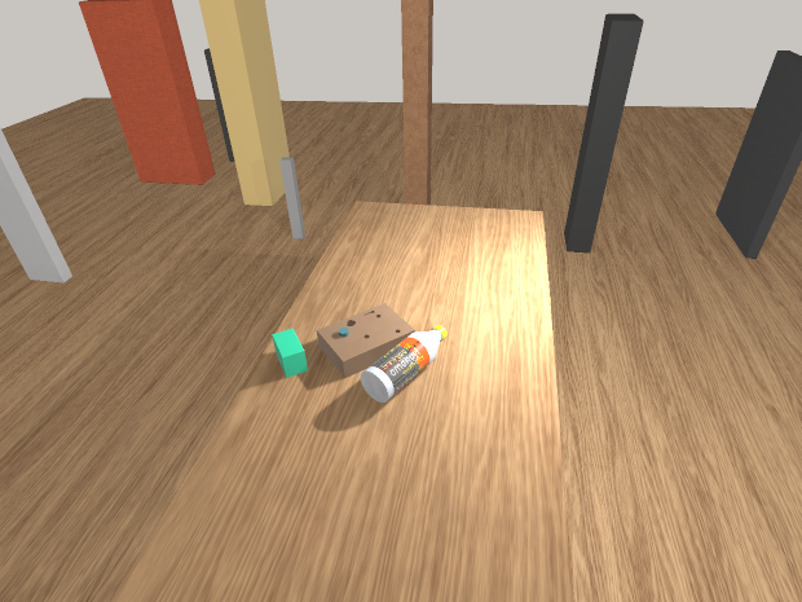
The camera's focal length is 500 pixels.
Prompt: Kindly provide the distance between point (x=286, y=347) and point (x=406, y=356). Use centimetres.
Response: 22.4 centimeters

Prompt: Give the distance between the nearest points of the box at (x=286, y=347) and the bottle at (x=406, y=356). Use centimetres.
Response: 11.8 centimeters

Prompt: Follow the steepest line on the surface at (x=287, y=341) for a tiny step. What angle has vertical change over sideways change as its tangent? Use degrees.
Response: 0°

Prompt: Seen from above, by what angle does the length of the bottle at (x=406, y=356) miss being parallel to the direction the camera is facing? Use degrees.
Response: 41°

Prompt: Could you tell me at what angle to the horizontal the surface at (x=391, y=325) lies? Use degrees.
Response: 1°

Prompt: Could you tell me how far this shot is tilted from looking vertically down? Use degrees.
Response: 55°

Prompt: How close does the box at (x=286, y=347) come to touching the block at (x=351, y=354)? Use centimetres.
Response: 4.1 centimeters

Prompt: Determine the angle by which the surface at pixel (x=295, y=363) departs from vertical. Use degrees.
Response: 0°

